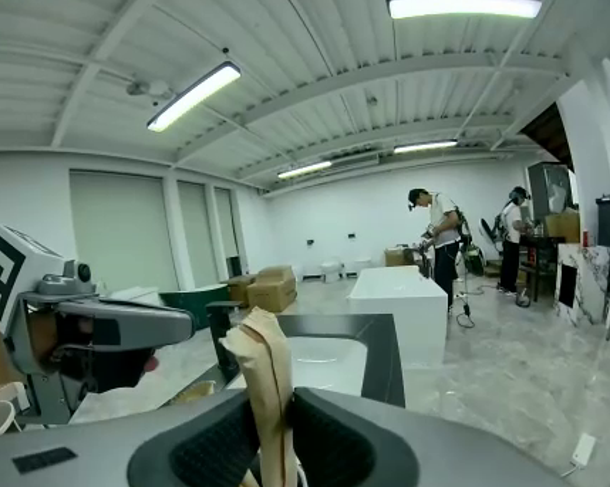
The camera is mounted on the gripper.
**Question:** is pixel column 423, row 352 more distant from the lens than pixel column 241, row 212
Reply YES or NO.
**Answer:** NO

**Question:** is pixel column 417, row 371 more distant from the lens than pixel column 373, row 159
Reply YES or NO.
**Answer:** NO

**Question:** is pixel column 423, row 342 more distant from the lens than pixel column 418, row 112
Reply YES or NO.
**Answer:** NO

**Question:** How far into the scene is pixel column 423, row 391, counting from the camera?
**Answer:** about 129 centimetres

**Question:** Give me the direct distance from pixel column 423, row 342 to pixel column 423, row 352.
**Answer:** about 10 centimetres

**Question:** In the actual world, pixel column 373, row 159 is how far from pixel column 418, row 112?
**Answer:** about 158 centimetres

